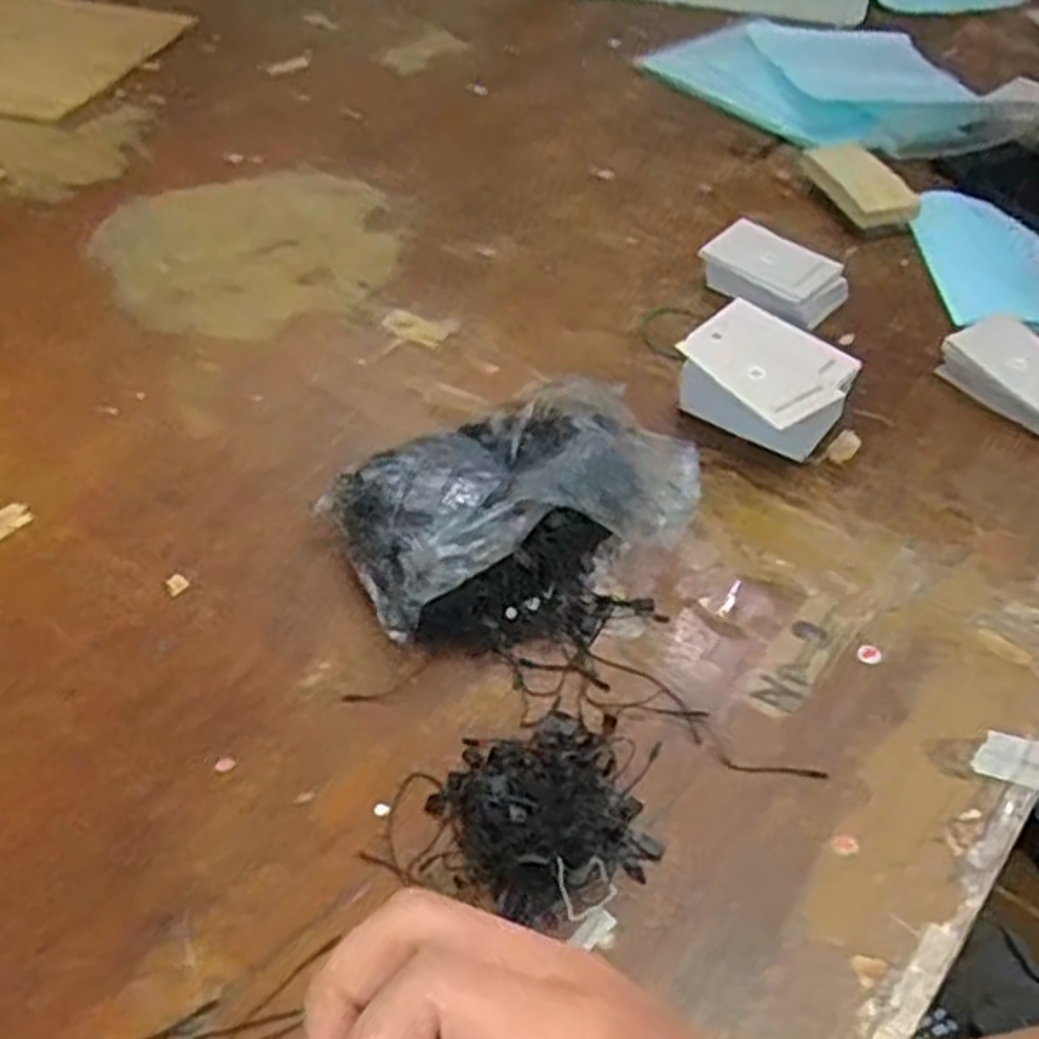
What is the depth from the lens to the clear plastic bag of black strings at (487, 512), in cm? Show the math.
Edges: (356, 579), (690, 441)
Physical size across the view: about 18.0 cm
Size in the image = sqrt((690 - 356)^2 + (579 - 441)^2) = 361 px
Focal length: about 980 px
Depth = focal length * physical size / size in the image = 980 * 18.0 / 361 = 48.9 cm
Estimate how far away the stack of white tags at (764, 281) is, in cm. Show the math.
Edges: (705, 243), (840, 307)
Physical size across the view: about 10.1 cm
Size in the image = sqrt((840 - 705)^2 + (307 - 243)^2) = 149 px
Depth = focal length * physical size / size in the image = 980 * 10.1 / 149 = 66.4 cm
